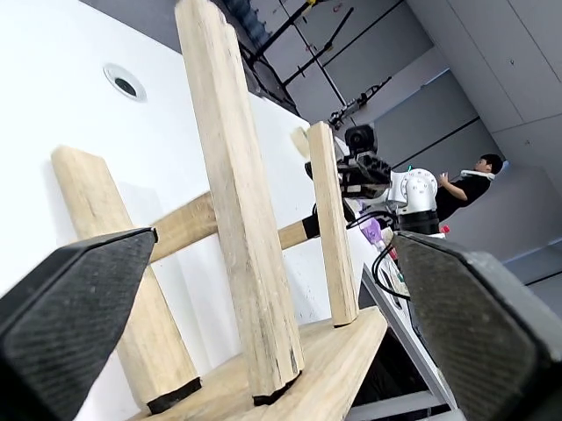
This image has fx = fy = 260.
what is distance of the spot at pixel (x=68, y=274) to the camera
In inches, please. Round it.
2
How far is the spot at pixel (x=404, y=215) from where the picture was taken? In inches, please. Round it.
19
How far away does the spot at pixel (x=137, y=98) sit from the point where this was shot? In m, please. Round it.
0.38
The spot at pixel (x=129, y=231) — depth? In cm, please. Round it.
9
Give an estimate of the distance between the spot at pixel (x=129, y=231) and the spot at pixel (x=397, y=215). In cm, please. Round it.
47
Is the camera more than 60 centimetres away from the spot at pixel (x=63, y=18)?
no
